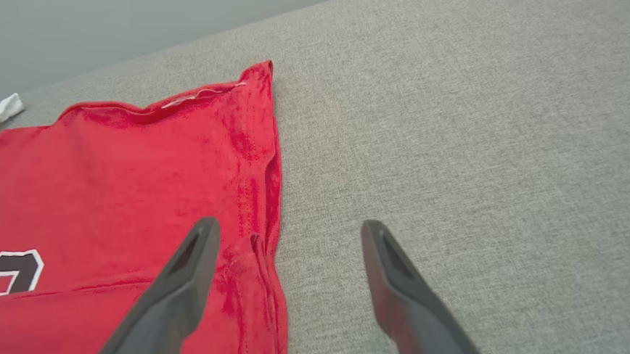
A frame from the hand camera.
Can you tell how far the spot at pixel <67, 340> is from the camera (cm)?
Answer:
16
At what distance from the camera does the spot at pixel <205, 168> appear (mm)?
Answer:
223
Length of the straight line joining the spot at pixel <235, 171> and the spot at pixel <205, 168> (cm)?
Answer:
2
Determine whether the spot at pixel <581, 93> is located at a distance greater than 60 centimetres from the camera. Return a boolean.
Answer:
false
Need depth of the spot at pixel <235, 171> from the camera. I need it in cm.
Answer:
22
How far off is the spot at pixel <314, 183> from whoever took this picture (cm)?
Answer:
21
